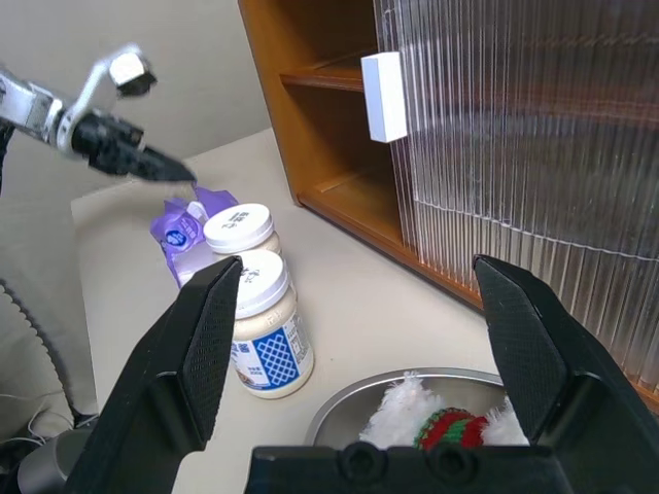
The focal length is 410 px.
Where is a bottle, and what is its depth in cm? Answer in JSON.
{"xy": [271, 347], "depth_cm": 25.5}
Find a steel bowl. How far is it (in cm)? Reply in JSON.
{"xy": [475, 391], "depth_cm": 22.3}
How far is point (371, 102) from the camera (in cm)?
27.3
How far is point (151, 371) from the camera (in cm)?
6.8
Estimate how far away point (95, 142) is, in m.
0.416
